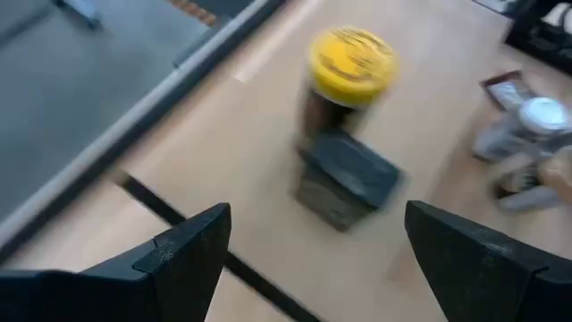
In the real world, how long is the jar at (351, 66) (centimetres)?
Answer: 5.9
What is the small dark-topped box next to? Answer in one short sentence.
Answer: It is next to a dark container with a yellow lid.
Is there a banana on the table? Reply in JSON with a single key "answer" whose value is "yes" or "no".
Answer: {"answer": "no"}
How wide must the gripper open to fit around the jar at (351, 66) (centimetres)?
Answer: 4.1
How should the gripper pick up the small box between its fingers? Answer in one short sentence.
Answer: Close the fingers gently on opposite sides of the box so it isn't crushed, and lift it straight up without knocking its neighbour.
